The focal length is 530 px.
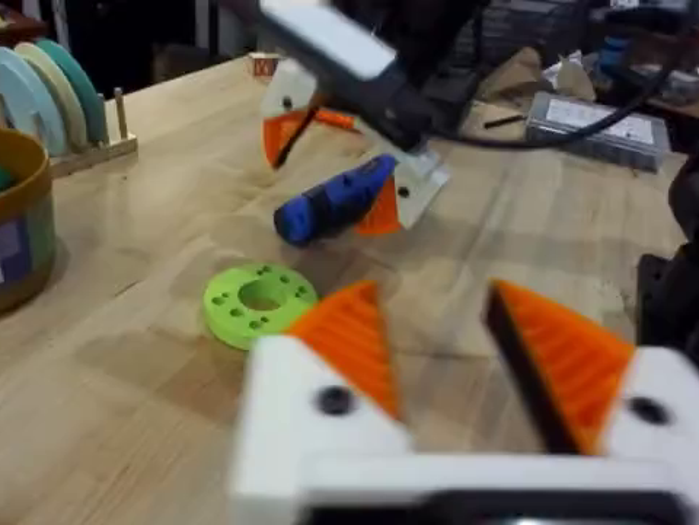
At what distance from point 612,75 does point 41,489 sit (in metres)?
1.405

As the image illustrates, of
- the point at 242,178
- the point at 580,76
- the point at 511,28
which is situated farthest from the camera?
the point at 511,28

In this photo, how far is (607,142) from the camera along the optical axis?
2.580 ft

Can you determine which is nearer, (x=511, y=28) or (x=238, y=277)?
(x=238, y=277)

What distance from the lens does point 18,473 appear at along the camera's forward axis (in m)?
0.280

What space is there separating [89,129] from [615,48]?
1322 millimetres

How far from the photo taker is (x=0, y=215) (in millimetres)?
328

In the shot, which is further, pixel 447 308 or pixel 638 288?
pixel 638 288

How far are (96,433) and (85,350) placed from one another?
0.073 metres

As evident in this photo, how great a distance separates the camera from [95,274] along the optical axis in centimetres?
42.4

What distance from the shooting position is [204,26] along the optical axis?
244.9cm

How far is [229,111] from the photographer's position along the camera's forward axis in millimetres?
763

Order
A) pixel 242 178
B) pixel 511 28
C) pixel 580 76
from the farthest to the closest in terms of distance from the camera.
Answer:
pixel 511 28
pixel 580 76
pixel 242 178

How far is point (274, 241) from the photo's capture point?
0.504m

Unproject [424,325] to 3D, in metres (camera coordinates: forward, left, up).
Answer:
(0.439, -0.061, -0.052)

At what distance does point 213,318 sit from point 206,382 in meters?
0.048

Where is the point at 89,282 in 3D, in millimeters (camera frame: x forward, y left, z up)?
(417, 212, -16)

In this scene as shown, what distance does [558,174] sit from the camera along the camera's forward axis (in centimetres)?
73.8

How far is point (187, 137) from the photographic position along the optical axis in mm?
667

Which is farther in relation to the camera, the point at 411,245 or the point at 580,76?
the point at 580,76

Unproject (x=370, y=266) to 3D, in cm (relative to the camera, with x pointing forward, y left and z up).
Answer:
(49.5, -1.9, -0.3)

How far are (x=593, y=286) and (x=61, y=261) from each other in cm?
48.5

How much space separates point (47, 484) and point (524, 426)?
0.982 feet
